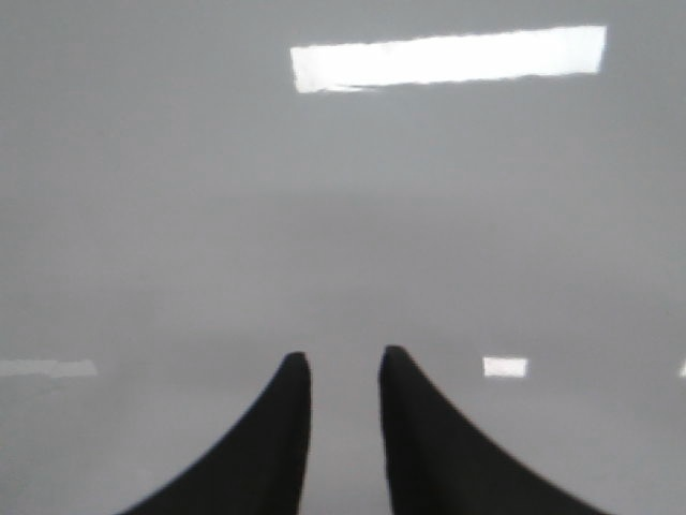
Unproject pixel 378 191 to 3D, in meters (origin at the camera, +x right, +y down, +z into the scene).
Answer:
(0.016, -0.027, 0.258)

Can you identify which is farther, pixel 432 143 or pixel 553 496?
pixel 432 143

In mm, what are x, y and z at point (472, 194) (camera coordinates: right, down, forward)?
(60, -25, 254)

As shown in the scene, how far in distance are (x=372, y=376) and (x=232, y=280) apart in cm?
8.3

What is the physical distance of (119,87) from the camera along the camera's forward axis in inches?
10.78

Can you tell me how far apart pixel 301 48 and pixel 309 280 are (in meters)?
0.117

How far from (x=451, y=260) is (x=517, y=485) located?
19.0cm

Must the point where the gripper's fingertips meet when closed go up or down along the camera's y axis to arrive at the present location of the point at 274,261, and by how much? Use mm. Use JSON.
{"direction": "up", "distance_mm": 24}

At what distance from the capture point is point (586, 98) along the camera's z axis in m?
0.253

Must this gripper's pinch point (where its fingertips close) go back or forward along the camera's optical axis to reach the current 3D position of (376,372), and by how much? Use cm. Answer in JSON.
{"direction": "forward", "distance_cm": 13.4}

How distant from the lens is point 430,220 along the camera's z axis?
0.255 meters

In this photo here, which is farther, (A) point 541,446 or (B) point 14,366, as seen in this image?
(B) point 14,366

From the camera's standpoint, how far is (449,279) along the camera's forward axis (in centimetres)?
25.2

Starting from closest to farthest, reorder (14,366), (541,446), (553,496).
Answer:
(553,496) < (541,446) < (14,366)

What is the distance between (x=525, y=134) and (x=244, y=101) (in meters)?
0.140

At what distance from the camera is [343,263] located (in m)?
0.257

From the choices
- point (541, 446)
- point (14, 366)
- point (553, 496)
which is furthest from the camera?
point (14, 366)

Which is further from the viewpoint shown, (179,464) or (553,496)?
(179,464)

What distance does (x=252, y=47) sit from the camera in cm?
26.9

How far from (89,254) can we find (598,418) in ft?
0.848

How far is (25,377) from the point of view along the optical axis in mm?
266

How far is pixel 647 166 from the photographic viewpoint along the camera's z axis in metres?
0.249

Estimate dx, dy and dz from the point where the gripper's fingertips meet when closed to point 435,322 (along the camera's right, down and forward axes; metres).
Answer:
(0.042, 0.005, 0.134)

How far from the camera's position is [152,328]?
263 millimetres

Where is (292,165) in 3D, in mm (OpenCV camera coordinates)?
(-28, -40, 263)

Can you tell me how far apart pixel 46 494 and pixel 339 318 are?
0.169m

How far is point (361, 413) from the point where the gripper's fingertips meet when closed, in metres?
0.142
